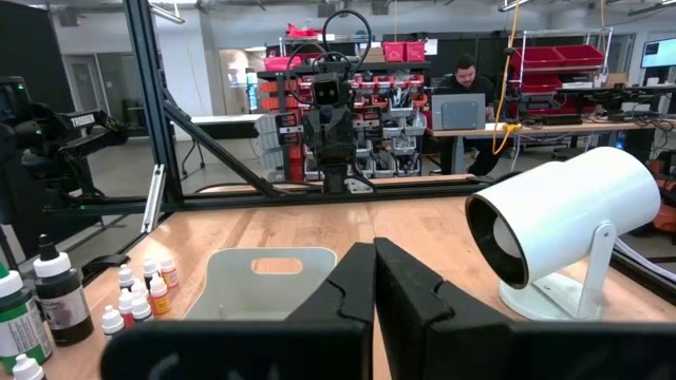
Okay, the point at column 217, row 75 versus the point at column 158, row 201: which one's closer to the camera?

The point at column 158, row 201

From the viewpoint of this shot, is the point at column 200, row 81 under 9.3m away? True or false?

True

The point at column 79, row 254 is how far from the camera?

2.37m

What margin of depth does the point at column 133, row 172 have over the point at column 299, row 156?

1.02m

please estimate depth for the point at column 180, row 224

0.68m

